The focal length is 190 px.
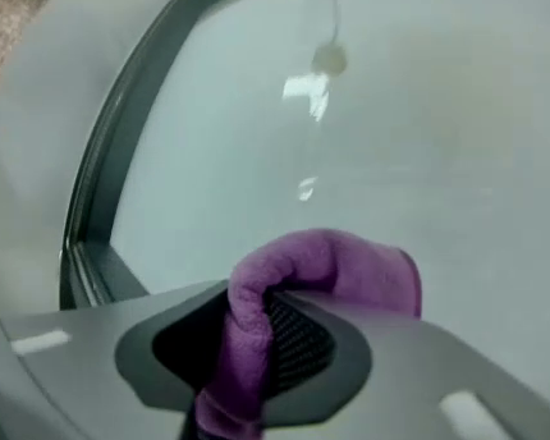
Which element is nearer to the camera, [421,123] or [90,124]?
[421,123]

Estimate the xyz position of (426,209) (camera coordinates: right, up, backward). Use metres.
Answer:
(0.108, 0.004, -0.123)

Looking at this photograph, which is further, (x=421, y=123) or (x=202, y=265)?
(x=202, y=265)

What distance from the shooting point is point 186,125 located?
258mm

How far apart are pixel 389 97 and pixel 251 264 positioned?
0.17 metres

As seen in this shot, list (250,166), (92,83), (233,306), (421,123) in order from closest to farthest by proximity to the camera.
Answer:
1. (233,306)
2. (421,123)
3. (250,166)
4. (92,83)

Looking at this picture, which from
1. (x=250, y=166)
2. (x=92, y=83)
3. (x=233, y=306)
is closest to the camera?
(x=233, y=306)

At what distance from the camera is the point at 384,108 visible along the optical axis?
13.8 centimetres

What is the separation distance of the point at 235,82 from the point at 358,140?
18.8 centimetres

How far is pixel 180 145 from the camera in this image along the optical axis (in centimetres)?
25.8

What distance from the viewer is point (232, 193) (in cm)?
20.1

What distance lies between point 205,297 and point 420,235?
0.458 feet

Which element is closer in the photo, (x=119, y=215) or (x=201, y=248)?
(x=201, y=248)

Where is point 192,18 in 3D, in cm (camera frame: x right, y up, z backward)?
(-21.6, 55.7, -32.8)

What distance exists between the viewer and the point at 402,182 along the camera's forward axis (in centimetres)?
13.1

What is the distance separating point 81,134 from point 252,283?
1.689 ft

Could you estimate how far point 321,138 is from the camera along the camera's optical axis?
162mm

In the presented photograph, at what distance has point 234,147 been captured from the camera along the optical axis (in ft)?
0.68

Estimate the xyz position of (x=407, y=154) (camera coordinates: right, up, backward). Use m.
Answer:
(0.103, 0.046, -0.130)

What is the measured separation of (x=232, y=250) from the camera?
19.4 centimetres

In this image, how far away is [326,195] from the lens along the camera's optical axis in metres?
0.16

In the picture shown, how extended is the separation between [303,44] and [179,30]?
1.421ft

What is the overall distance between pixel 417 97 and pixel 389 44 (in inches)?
2.83
